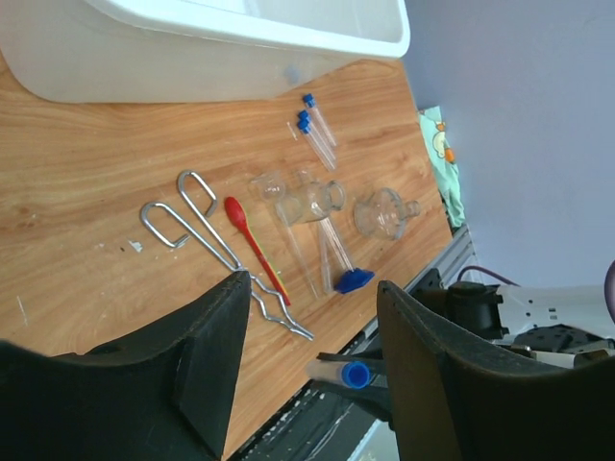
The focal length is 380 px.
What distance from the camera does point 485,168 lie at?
81.0 centimetres

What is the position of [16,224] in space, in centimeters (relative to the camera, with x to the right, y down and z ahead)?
(-21.7, -0.7, 27.1)

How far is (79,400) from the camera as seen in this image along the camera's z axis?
4.8 centimetres

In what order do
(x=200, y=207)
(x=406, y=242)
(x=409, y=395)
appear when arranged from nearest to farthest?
1. (x=409, y=395)
2. (x=200, y=207)
3. (x=406, y=242)

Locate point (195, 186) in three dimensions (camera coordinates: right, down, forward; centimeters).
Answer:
(-12.0, -4.8, 38.0)

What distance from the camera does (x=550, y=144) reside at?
0.720 m

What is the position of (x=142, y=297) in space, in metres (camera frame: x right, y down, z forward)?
(-0.150, 0.056, 0.329)

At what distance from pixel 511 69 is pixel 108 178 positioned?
0.730m

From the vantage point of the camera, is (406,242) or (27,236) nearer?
(27,236)

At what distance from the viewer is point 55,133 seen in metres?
0.296

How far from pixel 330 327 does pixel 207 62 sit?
1.138ft

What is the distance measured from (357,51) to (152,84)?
16.9cm

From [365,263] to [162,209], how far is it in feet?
1.043

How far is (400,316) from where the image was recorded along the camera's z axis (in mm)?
105

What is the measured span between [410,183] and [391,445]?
1.451 ft

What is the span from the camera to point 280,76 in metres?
0.368

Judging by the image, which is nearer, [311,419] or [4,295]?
[4,295]

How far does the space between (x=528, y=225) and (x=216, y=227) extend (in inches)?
27.44

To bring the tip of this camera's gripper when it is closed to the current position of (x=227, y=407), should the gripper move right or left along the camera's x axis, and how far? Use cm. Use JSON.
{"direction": "left", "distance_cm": 2.6}

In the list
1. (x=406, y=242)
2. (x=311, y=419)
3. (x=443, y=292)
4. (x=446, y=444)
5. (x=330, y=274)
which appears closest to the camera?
(x=446, y=444)

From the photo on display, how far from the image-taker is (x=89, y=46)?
0.223 meters

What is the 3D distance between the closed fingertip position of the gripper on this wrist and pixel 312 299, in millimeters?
337

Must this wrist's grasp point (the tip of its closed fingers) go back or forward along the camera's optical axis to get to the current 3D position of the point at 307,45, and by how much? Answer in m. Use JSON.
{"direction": "forward", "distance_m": 0.110}

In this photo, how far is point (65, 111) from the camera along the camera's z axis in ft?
0.994

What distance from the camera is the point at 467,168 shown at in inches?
32.80

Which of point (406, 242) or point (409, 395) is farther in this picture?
point (406, 242)

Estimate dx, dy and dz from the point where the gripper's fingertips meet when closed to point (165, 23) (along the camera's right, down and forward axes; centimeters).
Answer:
(-7.2, -12.2, 3.3)
